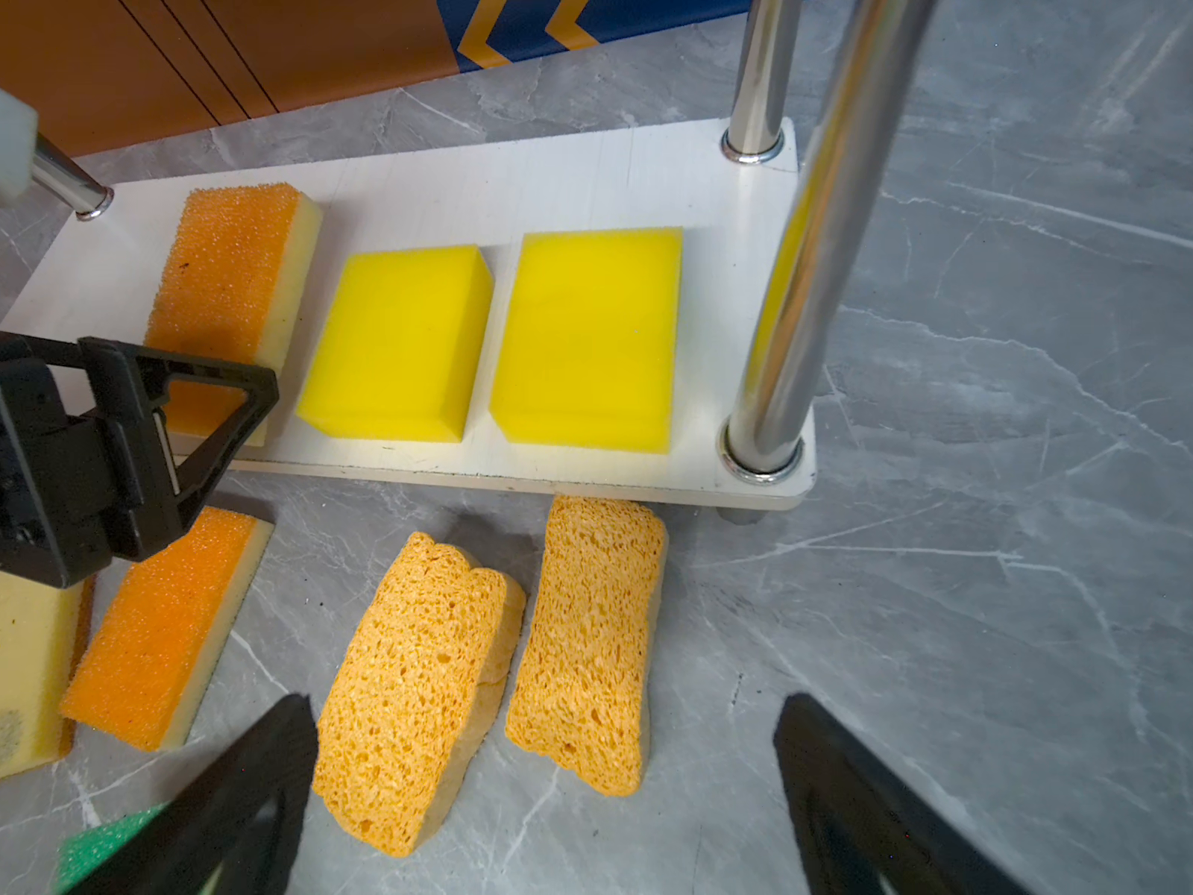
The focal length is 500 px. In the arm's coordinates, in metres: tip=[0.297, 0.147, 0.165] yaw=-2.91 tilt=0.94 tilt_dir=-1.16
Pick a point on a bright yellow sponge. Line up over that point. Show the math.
Bright yellow sponge: at (586, 356)
Spot straight below the gripper: (619, 702)
Offset right in the image: about 0.002 m
Offset up in the image: about 0.115 m
Image right, in the arm's axes = (cos(yaw), sin(yaw)) = (cos(-2.91), sin(-2.91)) = (-0.973, -0.230)
Image up, in the arm's axes = (-sin(yaw), cos(yaw)) = (0.230, -0.973)
Move = offset right * image right + offset up * image up = 0.002 * (-0.973, -0.230) + 0.115 * (0.230, -0.973) = (0.025, -0.112) m
Target = tip + move = (0.297, 0.147) + (0.025, -0.112) = (0.322, 0.035) m
Length of the move = sqrt(0.025^2 + (-0.112)^2) = 0.115 m
Already lined up (within 0.02 m)? 0.115 >= 0.02, so no
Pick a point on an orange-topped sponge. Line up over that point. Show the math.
Orange-topped sponge: at (144, 673)
Spot straight below the gripper: (619, 702)
Offset right in the image: about -0.252 m
Offset up in the image: about 0.014 m
Image right, in the arm's axes = (cos(yaw), sin(yaw)) = (cos(-2.91), sin(-2.91)) = (-0.973, -0.230)
Image up, in the arm's axes = (-sin(yaw), cos(yaw)) = (0.230, -0.973)
Move = offset right * image right + offset up * image up = -0.252 * (-0.973, -0.230) + 0.014 * (0.230, -0.973) = (0.248, 0.044) m
Target = tip + move = (0.297, 0.147) + (0.248, 0.044) = (0.545, 0.191) m
Length of the move = sqrt(0.248^2 + 0.044^2) = 0.252 m
Already lined up (within 0.02 m)? 0.252 >= 0.02, so no
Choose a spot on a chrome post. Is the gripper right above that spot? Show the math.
Chrome post: at (760, 442)
Spot straight below the gripper: (619, 702)
Offset right in the image: about 0.060 m
Offset up in the image: about 0.075 m
Image right, in the arm's axes = (cos(yaw), sin(yaw)) = (cos(-2.91), sin(-2.91)) = (-0.973, -0.230)
Image up, in the arm's axes = (-sin(yaw), cos(yaw)) = (0.230, -0.973)
Move = offset right * image right + offset up * image up = 0.060 * (-0.973, -0.230) + 0.075 * (0.230, -0.973) = (-0.041, -0.087) m
Target = tip + move = (0.297, 0.147) + (-0.041, -0.087) = (0.256, 0.060) m
Length of the move = sqrt((-0.041)^2 + (-0.087)^2) = 0.096 m
Lined up (within 0.02 m)? 0.096 >= 0.02, so no
